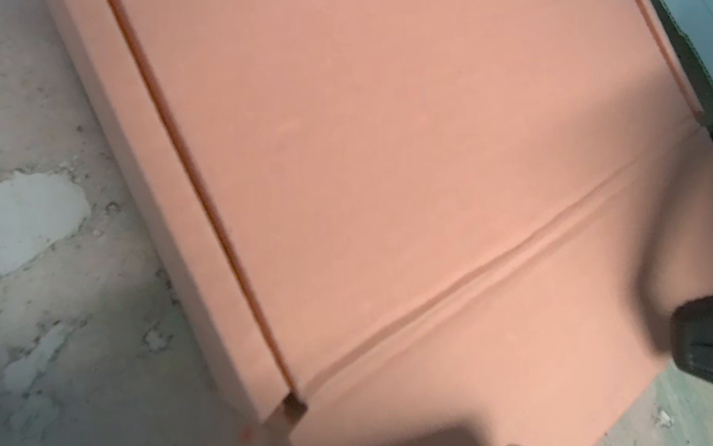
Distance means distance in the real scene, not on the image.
Prompt: How far off is the point at 327,326 from the point at 145,39?
Response: 57mm

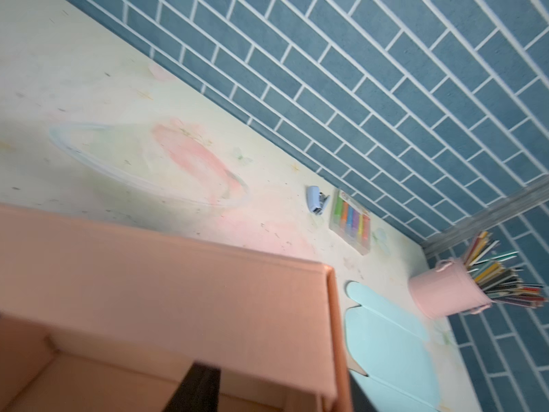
Prompt: How far off is the point at 387,233 from the point at 531,109?
Response: 355mm

